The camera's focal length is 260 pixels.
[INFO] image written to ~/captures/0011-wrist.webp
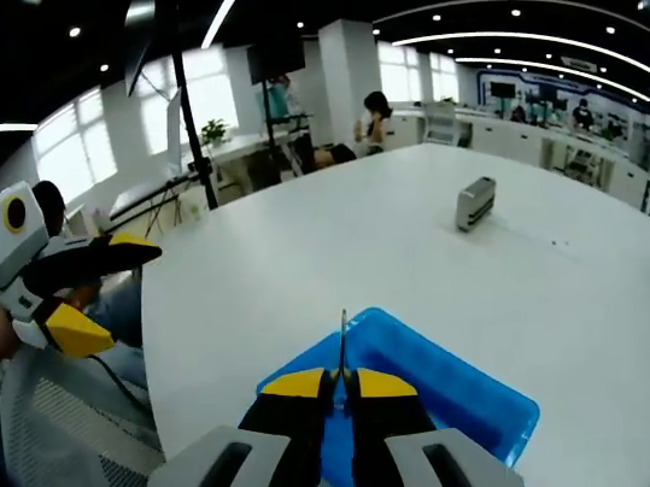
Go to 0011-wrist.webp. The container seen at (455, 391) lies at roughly 0.15 m from the camera.
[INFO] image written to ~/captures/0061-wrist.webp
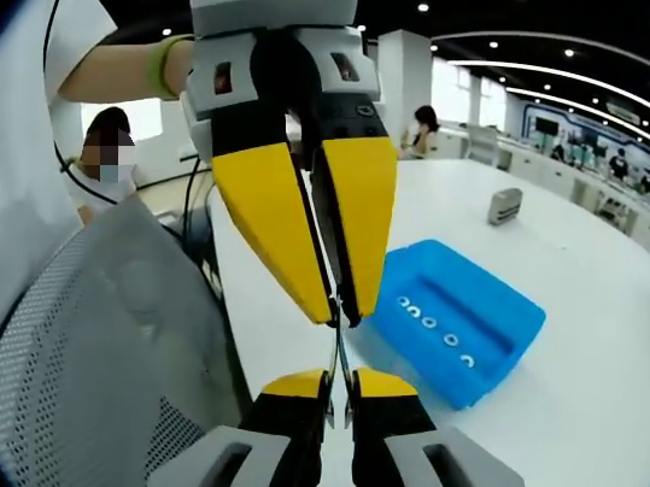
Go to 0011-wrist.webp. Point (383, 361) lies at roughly 0.21 m from the camera.
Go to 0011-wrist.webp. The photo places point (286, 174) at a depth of 2.32 m.
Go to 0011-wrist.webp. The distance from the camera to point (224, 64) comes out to 3.12 m.
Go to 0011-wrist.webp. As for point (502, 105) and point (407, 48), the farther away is point (407, 48).
